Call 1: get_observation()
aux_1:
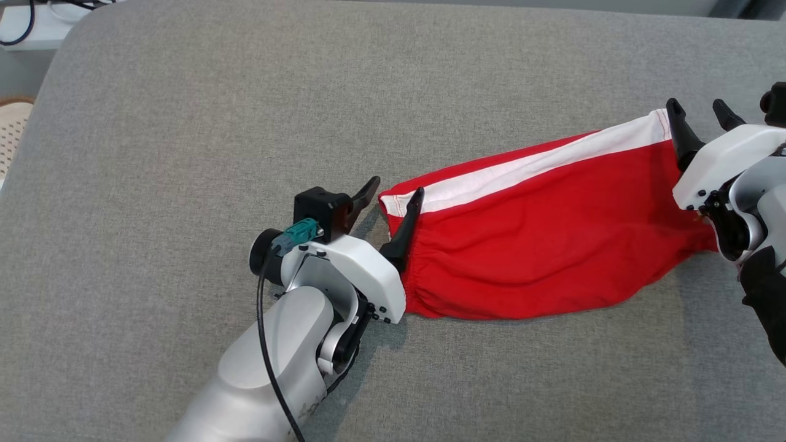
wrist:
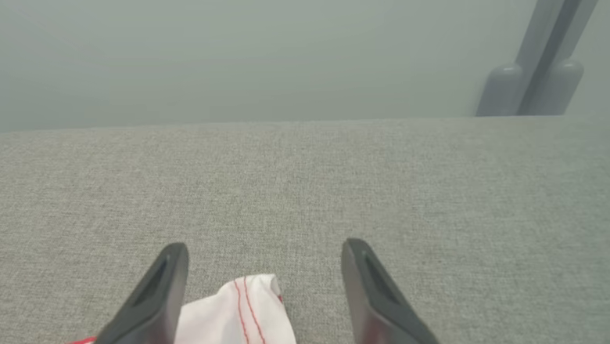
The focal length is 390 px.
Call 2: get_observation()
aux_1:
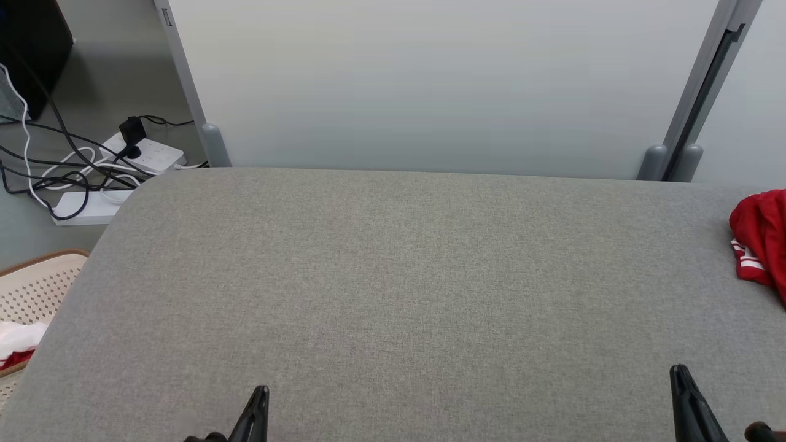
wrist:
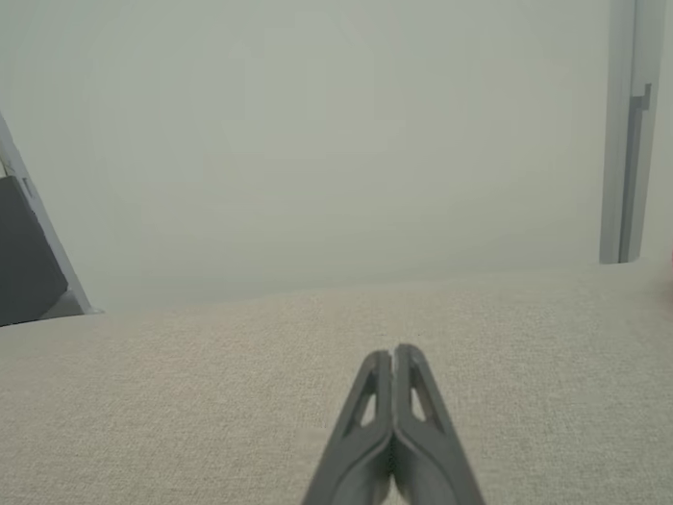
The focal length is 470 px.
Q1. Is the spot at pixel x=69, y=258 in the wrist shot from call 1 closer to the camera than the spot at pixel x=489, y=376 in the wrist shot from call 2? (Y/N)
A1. Y

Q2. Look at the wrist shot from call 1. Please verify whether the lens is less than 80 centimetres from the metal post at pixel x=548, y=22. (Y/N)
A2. Y

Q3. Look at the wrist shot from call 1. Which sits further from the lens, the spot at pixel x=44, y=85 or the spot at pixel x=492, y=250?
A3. spot at pixel x=44, y=85

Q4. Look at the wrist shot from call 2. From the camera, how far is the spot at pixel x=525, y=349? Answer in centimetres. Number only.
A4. 31.4

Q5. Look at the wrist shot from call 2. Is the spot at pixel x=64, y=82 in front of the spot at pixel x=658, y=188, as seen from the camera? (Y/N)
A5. N

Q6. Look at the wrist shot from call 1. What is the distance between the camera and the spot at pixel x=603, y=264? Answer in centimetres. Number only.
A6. 16.9

